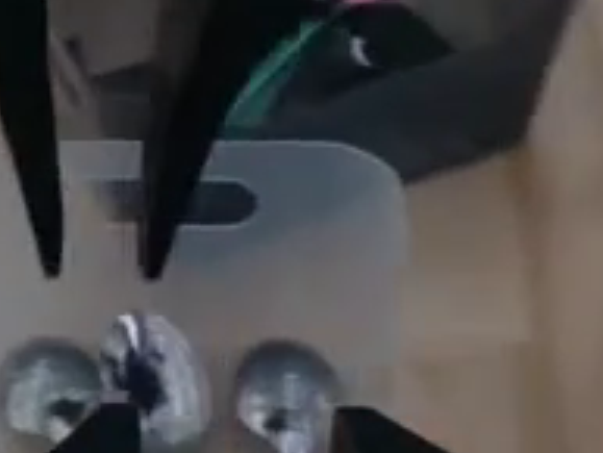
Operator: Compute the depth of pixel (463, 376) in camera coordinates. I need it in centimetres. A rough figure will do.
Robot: Maybe 34cm.
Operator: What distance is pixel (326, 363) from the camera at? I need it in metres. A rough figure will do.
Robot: About 0.33m from the camera.
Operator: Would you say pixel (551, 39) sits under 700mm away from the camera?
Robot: yes
